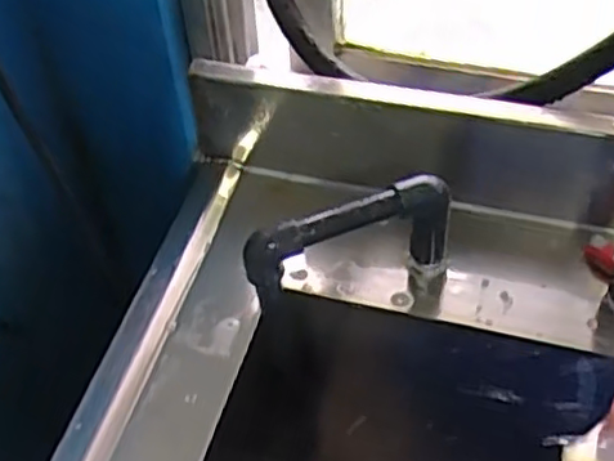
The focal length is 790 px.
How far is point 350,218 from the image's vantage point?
21.67 inches

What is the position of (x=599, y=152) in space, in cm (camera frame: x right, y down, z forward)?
(21.7, -5.8, 59.2)

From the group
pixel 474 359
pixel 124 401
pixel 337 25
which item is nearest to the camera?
pixel 124 401

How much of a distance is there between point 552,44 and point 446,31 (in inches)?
3.84

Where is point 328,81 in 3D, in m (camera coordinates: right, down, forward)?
(0.019, -0.127, 0.676)

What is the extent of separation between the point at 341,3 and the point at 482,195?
8.50 inches

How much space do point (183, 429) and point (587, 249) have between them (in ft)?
1.11

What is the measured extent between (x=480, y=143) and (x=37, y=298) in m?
0.44

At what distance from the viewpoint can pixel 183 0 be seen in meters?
0.65

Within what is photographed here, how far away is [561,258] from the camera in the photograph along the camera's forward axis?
63.6 cm

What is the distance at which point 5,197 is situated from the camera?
27.74 inches

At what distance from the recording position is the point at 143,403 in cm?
56.5

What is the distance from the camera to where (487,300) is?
602mm

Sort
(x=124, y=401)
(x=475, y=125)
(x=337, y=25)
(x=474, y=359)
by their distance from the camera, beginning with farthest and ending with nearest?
(x=474, y=359)
(x=337, y=25)
(x=475, y=125)
(x=124, y=401)

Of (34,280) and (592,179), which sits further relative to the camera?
(34,280)

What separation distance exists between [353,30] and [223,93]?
0.15 meters

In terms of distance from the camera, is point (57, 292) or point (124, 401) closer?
point (124, 401)

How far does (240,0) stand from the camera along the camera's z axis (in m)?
0.73

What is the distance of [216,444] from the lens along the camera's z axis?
55.3 cm

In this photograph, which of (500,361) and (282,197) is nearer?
(282,197)

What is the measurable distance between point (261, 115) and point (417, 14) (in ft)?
0.57

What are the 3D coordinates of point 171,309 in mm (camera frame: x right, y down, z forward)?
(-105, 62, 617)

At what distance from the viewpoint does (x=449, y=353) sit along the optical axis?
0.91m
